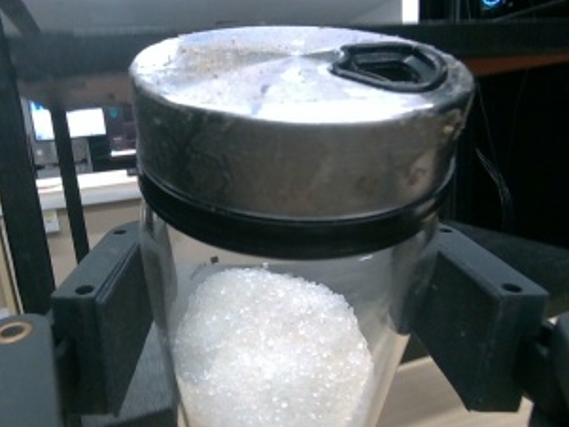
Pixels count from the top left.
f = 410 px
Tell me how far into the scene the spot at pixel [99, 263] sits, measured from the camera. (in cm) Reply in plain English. The camera depth at the spot at pixel [99, 263] is 8 centimetres.
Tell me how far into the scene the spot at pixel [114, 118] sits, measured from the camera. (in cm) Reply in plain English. The camera depth at the spot at pixel [114, 118] is 162 centimetres.
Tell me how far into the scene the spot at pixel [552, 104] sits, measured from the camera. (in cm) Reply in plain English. The camera depth at the spot at pixel [552, 104] is 120 centimetres.
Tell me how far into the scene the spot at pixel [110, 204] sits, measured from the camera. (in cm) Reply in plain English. The camera depth at the spot at pixel [110, 204] is 134 centimetres.
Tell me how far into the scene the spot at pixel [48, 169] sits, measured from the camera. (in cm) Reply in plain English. The camera depth at the spot at pixel [48, 169] is 343 centimetres.
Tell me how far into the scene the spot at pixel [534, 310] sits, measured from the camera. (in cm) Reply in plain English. The camera depth at the spot at pixel [534, 310] is 8 centimetres.
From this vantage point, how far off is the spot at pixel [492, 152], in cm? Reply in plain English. The camera's distance to the spot at pixel [492, 152] comes out to 137 centimetres.
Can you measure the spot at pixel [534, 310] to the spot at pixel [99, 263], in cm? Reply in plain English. As the crow flies, the spot at pixel [534, 310] to the spot at pixel [99, 263] is 8 centimetres.
